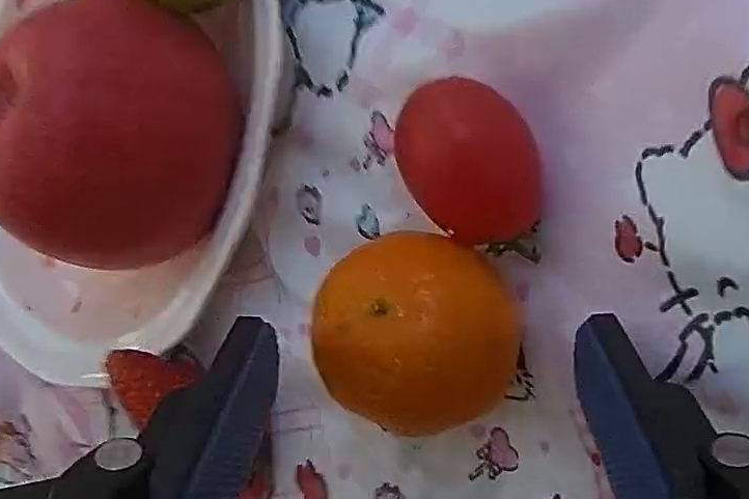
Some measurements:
Measured horizontally, which is nearer the left border of the photo: the tangerine near 413,317 or the red apple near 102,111?
The red apple
A puck slides from the red apple horizontally toward the left border of the image. Will it go over the image's central vertical line?
No
Is the pixel column number of the strawberry near 142,378 lower than that of the image's centre column?
Yes
Answer false or true: the tangerine near 413,317 is to the right of the strawberry near 142,378.
True
